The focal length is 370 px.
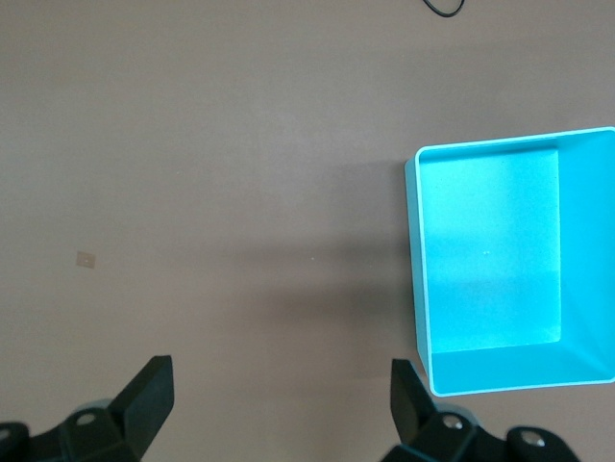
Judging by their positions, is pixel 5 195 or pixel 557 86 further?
pixel 5 195

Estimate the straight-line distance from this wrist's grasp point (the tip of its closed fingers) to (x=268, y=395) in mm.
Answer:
472

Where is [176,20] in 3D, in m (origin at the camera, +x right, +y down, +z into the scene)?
(-0.191, -0.302, 0.527)

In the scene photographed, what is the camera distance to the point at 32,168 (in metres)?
0.559

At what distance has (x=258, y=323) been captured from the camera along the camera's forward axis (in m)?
0.575

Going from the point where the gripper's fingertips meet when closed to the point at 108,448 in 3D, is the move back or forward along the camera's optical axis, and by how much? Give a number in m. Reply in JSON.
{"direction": "back", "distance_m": 0.070}

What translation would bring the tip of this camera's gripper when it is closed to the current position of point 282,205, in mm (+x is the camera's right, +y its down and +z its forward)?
(-29, -100, 389)

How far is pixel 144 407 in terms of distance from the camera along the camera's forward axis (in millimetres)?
123

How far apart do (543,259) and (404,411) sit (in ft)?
1.728

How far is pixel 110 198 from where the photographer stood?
1.838 feet

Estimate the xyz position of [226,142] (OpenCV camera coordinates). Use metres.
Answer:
(-0.123, -0.131, 0.545)

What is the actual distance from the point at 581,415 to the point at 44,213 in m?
0.889

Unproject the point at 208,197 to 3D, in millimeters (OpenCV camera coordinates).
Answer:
(-152, -52, 555)

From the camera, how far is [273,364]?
1.910 feet

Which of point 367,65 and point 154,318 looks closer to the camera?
point 367,65

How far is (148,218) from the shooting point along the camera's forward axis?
56.2 cm

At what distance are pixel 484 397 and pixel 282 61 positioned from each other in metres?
0.594

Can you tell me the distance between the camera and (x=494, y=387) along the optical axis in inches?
18.48

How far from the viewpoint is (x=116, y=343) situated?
0.587 meters

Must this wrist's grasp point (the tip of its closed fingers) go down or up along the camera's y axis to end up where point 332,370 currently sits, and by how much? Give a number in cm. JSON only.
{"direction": "down", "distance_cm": 15.5}

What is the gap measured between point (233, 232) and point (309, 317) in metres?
0.174

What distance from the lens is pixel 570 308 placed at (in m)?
0.538

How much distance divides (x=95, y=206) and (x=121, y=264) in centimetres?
9.6

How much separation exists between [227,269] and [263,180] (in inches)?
5.78
